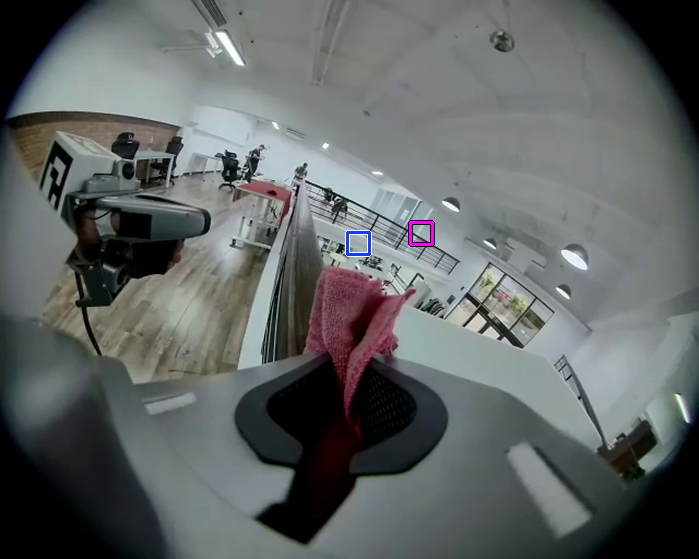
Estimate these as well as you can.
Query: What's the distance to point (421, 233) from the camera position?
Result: 17.8 feet
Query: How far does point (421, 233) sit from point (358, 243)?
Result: 8.1 feet
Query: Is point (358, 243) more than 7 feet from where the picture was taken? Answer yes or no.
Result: Yes
